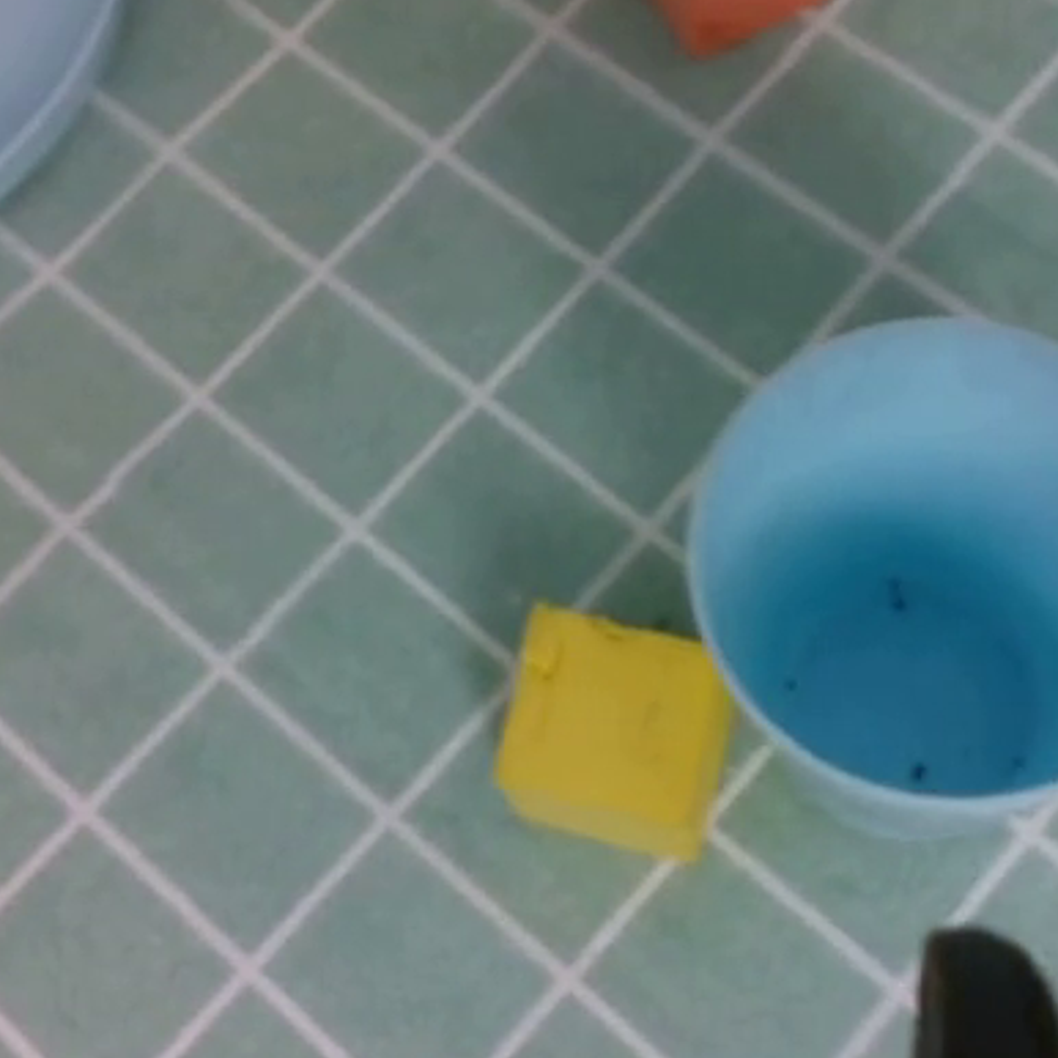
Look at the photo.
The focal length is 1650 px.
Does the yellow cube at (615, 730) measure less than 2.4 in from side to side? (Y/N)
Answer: Y
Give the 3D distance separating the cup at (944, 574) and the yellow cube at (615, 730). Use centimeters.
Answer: 8.1 cm
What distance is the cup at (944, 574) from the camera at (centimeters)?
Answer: 35.0 cm
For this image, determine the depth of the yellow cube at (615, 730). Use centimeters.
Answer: 32.2 cm
